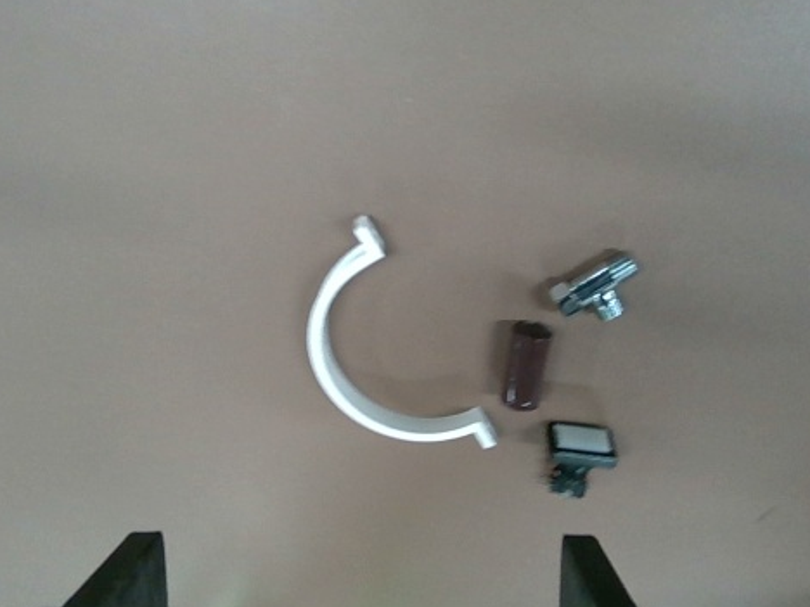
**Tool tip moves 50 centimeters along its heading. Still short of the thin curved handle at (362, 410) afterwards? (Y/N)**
N.

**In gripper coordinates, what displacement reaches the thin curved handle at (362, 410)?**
Shift 2.3 centimeters left, 3.9 centimeters down and 34.7 centimeters forward.

